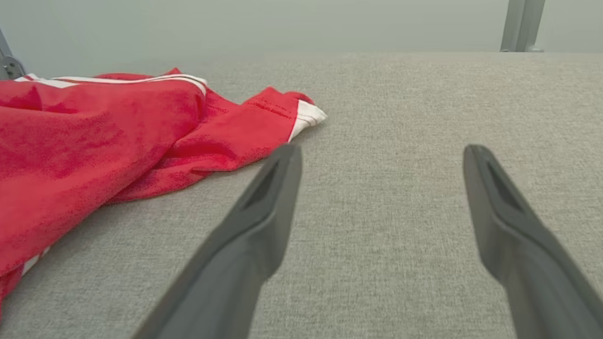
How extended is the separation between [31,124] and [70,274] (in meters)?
0.087

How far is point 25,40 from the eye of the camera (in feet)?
2.771

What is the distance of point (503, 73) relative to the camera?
1.207 feet

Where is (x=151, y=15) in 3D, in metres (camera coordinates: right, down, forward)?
(-0.275, -0.289, 0.776)

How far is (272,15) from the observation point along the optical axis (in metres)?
0.742

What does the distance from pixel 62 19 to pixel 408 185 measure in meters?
0.810

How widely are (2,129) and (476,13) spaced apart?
70.6 centimetres

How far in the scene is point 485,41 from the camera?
70.6 cm

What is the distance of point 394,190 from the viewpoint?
9.91 inches

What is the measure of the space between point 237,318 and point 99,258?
0.665ft

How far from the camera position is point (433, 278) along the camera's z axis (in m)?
0.204

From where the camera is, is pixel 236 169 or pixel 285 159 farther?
pixel 236 169

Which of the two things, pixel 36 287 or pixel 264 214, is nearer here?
pixel 264 214

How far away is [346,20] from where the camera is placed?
72.8 centimetres

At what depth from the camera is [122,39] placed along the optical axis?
0.816 meters

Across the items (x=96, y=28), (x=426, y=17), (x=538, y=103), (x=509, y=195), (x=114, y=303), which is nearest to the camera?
(x=509, y=195)

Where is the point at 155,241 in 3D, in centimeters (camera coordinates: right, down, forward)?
(-8.2, 4.1, 25.0)

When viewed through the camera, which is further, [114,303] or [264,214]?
[114,303]

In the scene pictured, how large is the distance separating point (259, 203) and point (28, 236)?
0.192 meters

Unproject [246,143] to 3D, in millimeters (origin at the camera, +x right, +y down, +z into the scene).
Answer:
(-35, -18, 279)

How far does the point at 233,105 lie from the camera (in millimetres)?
336

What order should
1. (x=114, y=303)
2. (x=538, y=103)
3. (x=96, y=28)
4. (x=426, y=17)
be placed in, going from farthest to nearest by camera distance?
(x=96, y=28), (x=426, y=17), (x=538, y=103), (x=114, y=303)

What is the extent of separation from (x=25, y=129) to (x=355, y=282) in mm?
201
